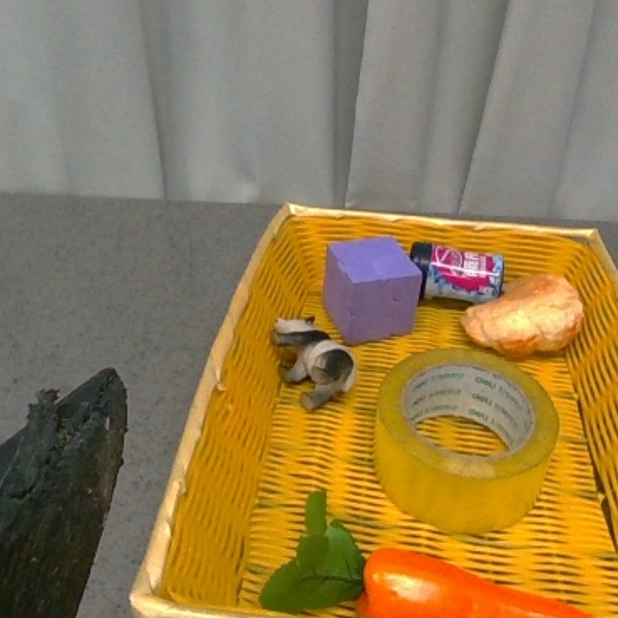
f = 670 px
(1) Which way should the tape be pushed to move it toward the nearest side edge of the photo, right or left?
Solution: right
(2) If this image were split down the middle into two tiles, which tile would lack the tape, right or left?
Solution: left
